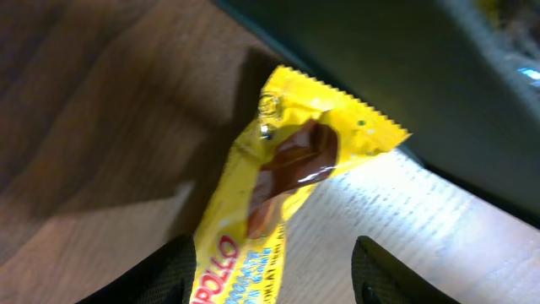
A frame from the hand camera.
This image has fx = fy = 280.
1. Left of the end effector or right of it, where's the yellow snack packet? Reply in plain English.
To grasp the yellow snack packet, the jaws have to slide right.
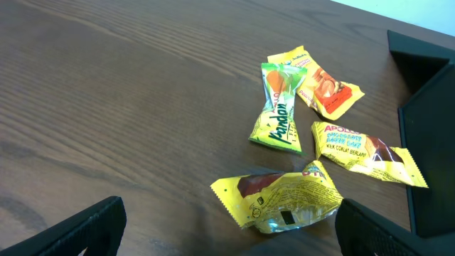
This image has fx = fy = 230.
2. Left of the end effector or right of it, where's the yellow snack packet at column 279, row 202? Reply in plain English.
To grasp the yellow snack packet at column 279, row 202, the jaws have to slide right.
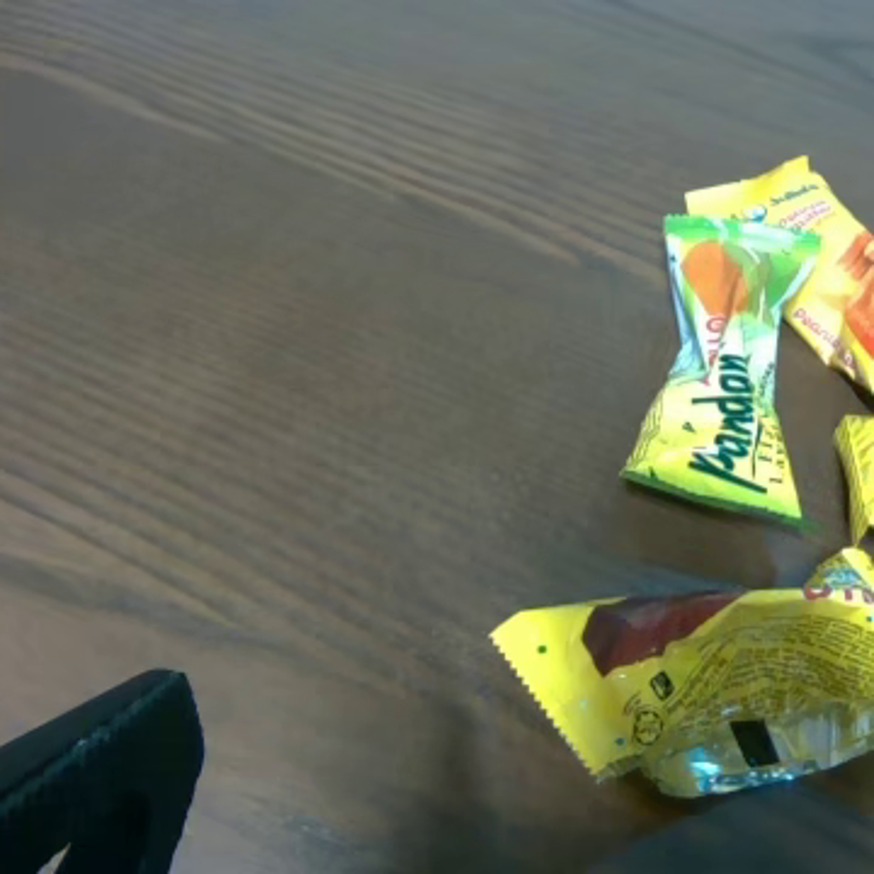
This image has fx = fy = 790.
3. Left of the end effector or right of it, where's the yellow snack packet at column 724, row 690? Reply in plain English.
To grasp the yellow snack packet at column 724, row 690, the jaws have to slide right.
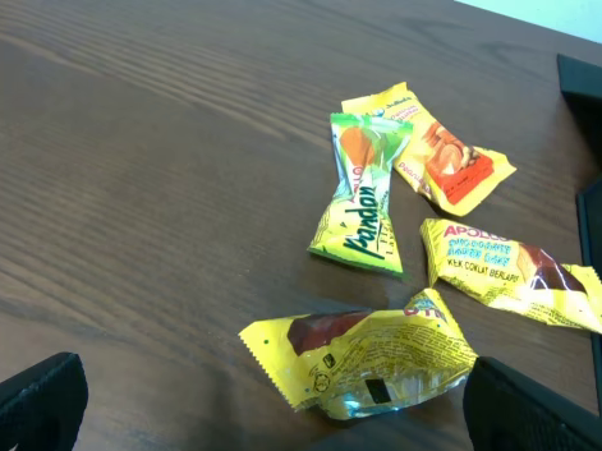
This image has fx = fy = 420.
4. Left of the end effector or right of it, where's the yellow snack packet at column 362, row 363? Reply in plain English.
To grasp the yellow snack packet at column 362, row 363, the jaws have to slide right.
